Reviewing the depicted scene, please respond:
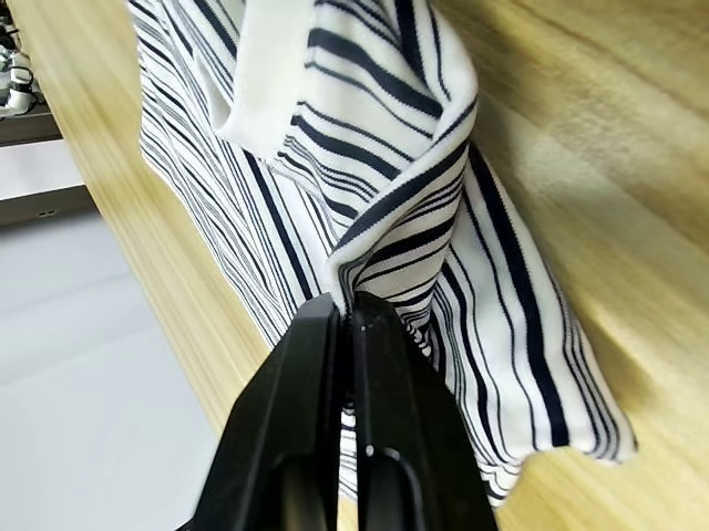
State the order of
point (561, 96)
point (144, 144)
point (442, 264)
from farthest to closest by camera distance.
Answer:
point (144, 144)
point (442, 264)
point (561, 96)

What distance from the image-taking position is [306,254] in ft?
0.50

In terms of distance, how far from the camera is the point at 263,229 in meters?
0.18

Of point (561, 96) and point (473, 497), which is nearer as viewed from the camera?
point (473, 497)

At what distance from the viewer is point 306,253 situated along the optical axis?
0.15 meters

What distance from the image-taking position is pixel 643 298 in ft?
0.23

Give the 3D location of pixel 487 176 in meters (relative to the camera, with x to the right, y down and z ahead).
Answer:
(0.031, -0.026, 0.081)

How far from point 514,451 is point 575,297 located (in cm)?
5.1

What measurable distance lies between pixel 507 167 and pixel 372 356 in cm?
5.8

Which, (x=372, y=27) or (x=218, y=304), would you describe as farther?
(x=218, y=304)

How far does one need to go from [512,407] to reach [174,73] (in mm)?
244

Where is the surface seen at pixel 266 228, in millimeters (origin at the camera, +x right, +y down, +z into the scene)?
(-47, -29, 172)

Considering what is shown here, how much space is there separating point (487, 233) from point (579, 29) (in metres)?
0.04

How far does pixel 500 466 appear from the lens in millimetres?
119

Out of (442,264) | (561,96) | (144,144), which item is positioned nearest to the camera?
(561,96)

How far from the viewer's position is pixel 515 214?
0.263ft

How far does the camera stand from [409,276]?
91mm

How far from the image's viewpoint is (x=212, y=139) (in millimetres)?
193

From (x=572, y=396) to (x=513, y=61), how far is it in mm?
81

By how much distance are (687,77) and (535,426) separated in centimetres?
8.4

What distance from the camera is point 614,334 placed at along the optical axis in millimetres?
79

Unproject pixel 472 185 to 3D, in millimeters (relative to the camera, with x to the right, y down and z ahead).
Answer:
(28, -24, 82)

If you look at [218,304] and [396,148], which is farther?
[218,304]
